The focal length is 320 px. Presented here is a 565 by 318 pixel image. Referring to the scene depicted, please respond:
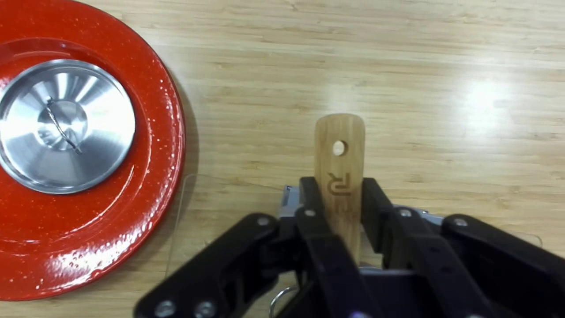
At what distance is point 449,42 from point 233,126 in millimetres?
236

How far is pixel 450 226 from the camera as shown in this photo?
4.75 inches

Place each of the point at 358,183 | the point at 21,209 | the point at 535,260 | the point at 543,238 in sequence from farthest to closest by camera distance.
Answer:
1. the point at 543,238
2. the point at 21,209
3. the point at 358,183
4. the point at 535,260

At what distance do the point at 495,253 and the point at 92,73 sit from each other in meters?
0.322

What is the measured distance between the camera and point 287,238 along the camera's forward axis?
0.119m

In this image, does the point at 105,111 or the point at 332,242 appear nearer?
the point at 332,242

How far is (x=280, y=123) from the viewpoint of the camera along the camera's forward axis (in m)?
0.311

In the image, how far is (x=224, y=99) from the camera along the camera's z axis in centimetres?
30.8

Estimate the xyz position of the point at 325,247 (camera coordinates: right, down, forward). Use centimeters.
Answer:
(1.3, 2.6, 9.7)

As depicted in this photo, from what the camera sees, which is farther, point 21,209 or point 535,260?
point 21,209

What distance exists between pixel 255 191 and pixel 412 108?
176mm

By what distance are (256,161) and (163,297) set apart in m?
0.225

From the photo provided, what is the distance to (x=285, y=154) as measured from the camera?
30.8 centimetres

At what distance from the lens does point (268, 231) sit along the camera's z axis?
0.116m

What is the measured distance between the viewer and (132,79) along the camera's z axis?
288mm

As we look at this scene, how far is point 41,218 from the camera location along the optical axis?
0.911ft

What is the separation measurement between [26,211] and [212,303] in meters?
0.279

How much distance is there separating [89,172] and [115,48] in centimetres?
11.0

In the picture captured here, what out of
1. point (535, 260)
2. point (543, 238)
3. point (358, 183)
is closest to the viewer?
point (535, 260)

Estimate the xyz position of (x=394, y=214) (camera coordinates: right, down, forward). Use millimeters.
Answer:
(45, 22, 130)

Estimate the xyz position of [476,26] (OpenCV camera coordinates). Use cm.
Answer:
(20.2, -13.9, 33.6)

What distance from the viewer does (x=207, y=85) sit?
308 millimetres

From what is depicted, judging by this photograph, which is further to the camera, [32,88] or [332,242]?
[32,88]
